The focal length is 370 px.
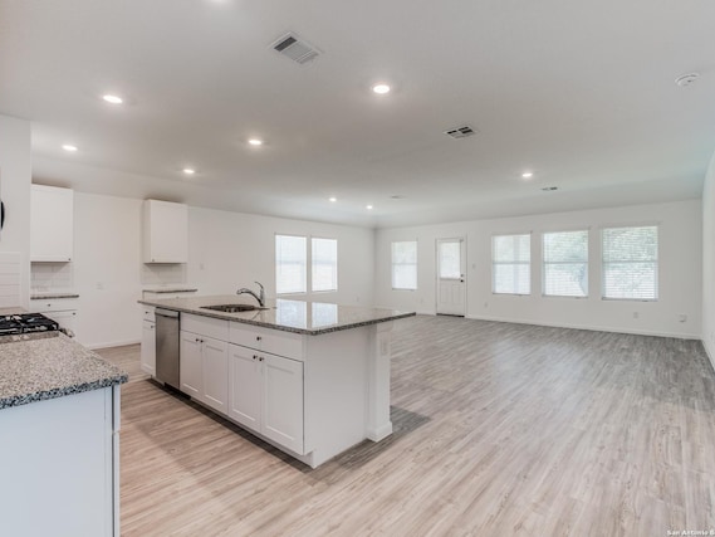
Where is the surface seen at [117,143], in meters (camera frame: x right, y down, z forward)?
(-2.70, -1.40, 4.30)

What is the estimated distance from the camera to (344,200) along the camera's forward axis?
7740 millimetres

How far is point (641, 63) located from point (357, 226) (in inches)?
324

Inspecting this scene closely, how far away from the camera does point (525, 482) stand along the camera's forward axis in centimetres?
216

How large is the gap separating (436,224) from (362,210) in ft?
6.50

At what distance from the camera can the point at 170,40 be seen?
92.5 inches

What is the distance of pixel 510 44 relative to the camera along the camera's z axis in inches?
90.3

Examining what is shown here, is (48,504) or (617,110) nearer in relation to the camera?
(48,504)

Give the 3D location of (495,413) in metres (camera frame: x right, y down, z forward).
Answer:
(1.20, 1.25, 3.17)

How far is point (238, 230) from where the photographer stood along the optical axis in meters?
7.83

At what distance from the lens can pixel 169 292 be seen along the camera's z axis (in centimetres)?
613

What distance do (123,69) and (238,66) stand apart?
2.72 feet

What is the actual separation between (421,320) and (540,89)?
6381 millimetres

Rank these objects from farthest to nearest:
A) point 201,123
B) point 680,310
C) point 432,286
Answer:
point 432,286, point 680,310, point 201,123

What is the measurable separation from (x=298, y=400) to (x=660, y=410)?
3.16 meters

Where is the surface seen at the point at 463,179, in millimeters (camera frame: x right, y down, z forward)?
(1676, -1407, 5796)

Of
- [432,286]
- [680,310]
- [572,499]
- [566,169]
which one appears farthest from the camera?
[432,286]

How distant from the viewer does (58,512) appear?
1188mm

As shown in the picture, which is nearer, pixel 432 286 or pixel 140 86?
pixel 140 86

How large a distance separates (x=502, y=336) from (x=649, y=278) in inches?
112

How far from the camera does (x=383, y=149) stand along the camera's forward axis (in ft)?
14.2

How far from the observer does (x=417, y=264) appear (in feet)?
32.7

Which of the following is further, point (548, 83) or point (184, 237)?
point (184, 237)
